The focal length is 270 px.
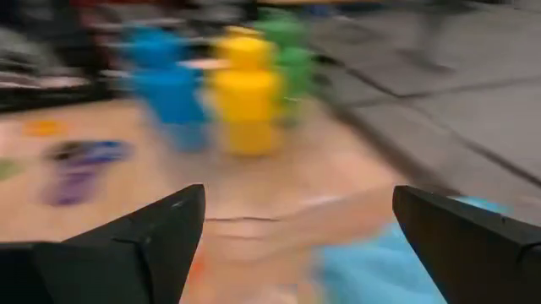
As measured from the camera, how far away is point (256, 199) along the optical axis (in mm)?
343

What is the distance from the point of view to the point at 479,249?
6.8 centimetres

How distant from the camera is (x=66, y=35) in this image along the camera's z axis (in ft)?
1.57

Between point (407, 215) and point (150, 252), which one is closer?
point (150, 252)

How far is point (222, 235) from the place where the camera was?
301 millimetres

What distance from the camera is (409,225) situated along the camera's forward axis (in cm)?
9.6

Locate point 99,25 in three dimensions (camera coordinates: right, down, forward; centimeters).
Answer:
(-31.1, -23.1, 49.6)

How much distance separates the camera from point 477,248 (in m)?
0.07

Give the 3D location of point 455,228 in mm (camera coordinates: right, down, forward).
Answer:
(51, 21, 76)

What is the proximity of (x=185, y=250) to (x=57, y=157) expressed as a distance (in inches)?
16.66

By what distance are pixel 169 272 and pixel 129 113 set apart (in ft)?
1.63

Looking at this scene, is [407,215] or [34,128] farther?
[34,128]

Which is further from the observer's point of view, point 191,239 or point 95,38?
point 95,38

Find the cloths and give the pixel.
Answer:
(397, 262)

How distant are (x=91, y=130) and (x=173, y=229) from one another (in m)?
0.47

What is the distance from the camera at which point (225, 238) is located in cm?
29.8

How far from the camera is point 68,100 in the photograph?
1.703 ft
